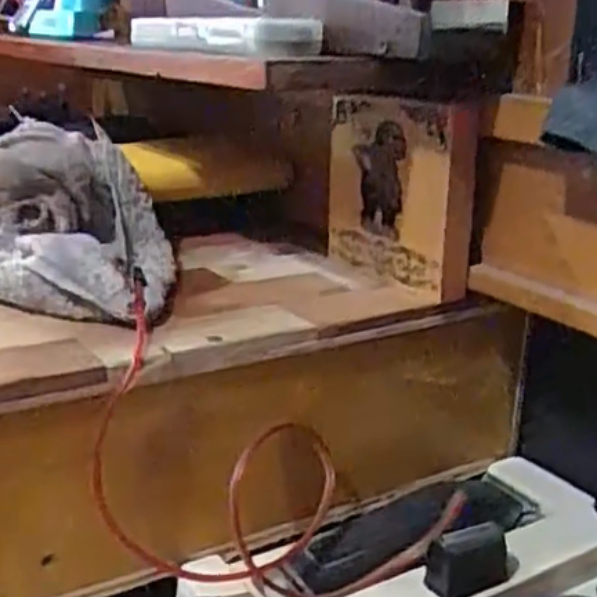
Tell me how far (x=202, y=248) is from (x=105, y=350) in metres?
0.172

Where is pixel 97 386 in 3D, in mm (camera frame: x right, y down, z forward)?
(-82, 36, 334)

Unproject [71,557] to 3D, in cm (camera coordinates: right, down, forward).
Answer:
(-9.7, 11.0, 34.7)

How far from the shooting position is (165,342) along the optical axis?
355 mm

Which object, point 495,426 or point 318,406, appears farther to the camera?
point 495,426

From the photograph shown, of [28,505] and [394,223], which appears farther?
[394,223]

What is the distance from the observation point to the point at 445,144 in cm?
40.2

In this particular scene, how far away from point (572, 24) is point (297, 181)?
21.7 cm

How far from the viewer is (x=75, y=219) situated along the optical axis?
431 mm

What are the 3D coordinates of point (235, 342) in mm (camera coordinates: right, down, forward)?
(-28, 19, 366)

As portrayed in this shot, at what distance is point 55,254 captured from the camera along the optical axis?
38.4 cm

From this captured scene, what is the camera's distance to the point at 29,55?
623mm

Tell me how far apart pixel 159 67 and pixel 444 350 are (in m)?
0.226

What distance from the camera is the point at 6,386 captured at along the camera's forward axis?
0.316 meters

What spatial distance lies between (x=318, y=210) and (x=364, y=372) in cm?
17.9

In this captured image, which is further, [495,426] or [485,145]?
[495,426]

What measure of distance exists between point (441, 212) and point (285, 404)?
0.401 ft

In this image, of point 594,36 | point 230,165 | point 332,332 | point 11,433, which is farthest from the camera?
point 230,165

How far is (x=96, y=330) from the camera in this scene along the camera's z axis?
0.376 metres

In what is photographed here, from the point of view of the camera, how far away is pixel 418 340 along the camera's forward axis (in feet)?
1.386

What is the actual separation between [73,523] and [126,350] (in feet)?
0.249

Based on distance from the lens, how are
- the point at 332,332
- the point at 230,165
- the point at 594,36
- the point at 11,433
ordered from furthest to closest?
the point at 230,165 → the point at 332,332 → the point at 594,36 → the point at 11,433

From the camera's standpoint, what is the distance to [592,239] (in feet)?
1.253
